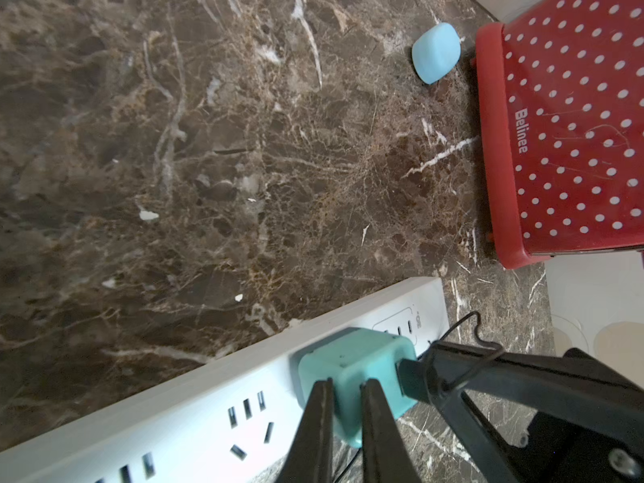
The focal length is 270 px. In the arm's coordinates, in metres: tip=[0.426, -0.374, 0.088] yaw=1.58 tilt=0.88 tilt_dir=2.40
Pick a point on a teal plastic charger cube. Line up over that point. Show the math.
Teal plastic charger cube: pixel (350, 368)
Where the gripper would land: (340, 391)
Offset right in the picture ≈ 0.006 m
Offset up in the picture ≈ 0.006 m
Picture right, in the arm's axes = (cos(yaw), sin(yaw)) = (cos(1.58), sin(1.58)) = (-0.009, 1.000)
Picture up, in the arm's axes = (-sin(yaw), cos(yaw)) = (-1.000, -0.009)
Move = offset right * picture right + offset up * picture up = 0.006 * (-0.009, 1.000) + 0.006 * (-1.000, -0.009) = (-0.006, 0.006) m
Target = tip + move = (0.426, -0.374) + (-0.006, 0.006) = (0.420, -0.368) m
Distance to move = sqrt((-0.006)^2 + 0.006^2) = 0.008 m
Already lined up (within 0.02 m)? 0.008 < 0.02, so yes
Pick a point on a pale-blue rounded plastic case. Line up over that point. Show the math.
Pale-blue rounded plastic case: pixel (437, 52)
Where the gripper would land: (340, 391)
Offset right in the picture ≈ 0.147 m
Offset up in the picture ≈ 0.232 m
Picture right, in the arm's axes = (cos(yaw), sin(yaw)) = (cos(1.58), sin(1.58)) = (-0.009, 1.000)
Picture up, in the arm's axes = (-sin(yaw), cos(yaw)) = (-1.000, -0.009)
Move = offset right * picture right + offset up * picture up = 0.147 * (-0.009, 1.000) + 0.232 * (-1.000, -0.009) = (-0.233, 0.145) m
Target = tip + move = (0.426, -0.374) + (-0.233, 0.145) = (0.193, -0.229) m
Distance to move = sqrt((-0.233)^2 + 0.145^2) = 0.274 m
Already lined up (within 0.02 m)? 0.274 >= 0.02, so no
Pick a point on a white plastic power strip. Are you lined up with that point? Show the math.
White plastic power strip: pixel (196, 401)
Where the gripper would land: (340, 391)
Offset right in the picture ≈ -0.038 m
Offset up in the picture ≈ -0.006 m
Picture right, in the arm's axes = (cos(yaw), sin(yaw)) = (cos(1.58), sin(1.58)) = (-0.009, 1.000)
Picture up, in the arm's axes = (-sin(yaw), cos(yaw)) = (-1.000, -0.009)
Move = offset right * picture right + offset up * picture up = -0.038 * (-0.009, 1.000) + (-0.006) * (-1.000, -0.009) = (0.006, -0.038) m
Target = tip + move = (0.426, -0.374) + (0.006, -0.038) = (0.432, -0.412) m
Distance to move = sqrt(0.006^2 + (-0.038)^2) = 0.038 m
Lined up (within 0.02 m)? 0.038 >= 0.02, so no
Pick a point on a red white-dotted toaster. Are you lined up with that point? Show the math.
Red white-dotted toaster: pixel (589, 125)
Where the gripper would land: (340, 391)
Offset right in the picture ≈ 0.262 m
Offset up in the picture ≈ 0.168 m
Picture right, in the arm's axes = (cos(yaw), sin(yaw)) = (cos(1.58), sin(1.58)) = (-0.009, 1.000)
Picture up, in the arm's axes = (-sin(yaw), cos(yaw)) = (-1.000, -0.009)
Move = offset right * picture right + offset up * picture up = 0.262 * (-0.009, 1.000) + 0.168 * (-1.000, -0.009) = (-0.170, 0.260) m
Target = tip + move = (0.426, -0.374) + (-0.170, 0.260) = (0.256, -0.114) m
Distance to move = sqrt((-0.170)^2 + 0.260^2) = 0.311 m
Lined up (within 0.02 m)? 0.311 >= 0.02, so no
